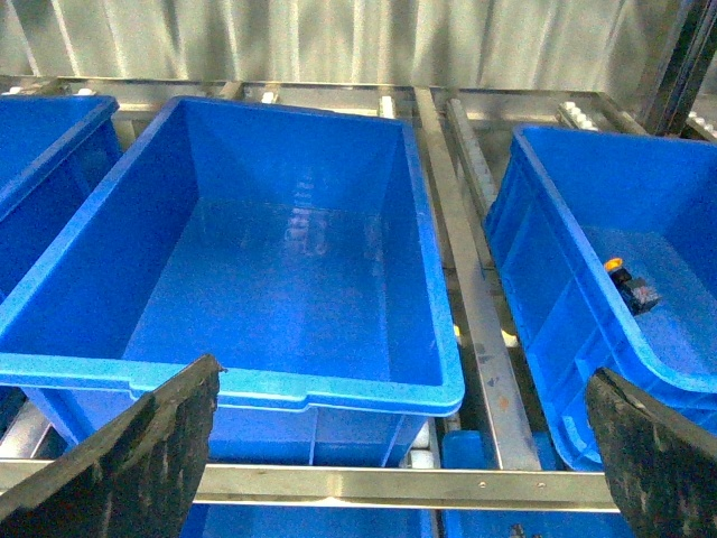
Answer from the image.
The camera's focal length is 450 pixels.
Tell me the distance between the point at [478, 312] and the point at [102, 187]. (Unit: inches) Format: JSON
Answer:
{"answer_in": 16.8}
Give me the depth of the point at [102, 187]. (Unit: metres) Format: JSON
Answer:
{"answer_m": 0.443}
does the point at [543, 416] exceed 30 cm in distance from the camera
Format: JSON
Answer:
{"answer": true}
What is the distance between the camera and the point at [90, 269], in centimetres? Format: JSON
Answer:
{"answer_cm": 40.8}
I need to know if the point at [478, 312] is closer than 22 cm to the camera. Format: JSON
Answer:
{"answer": false}
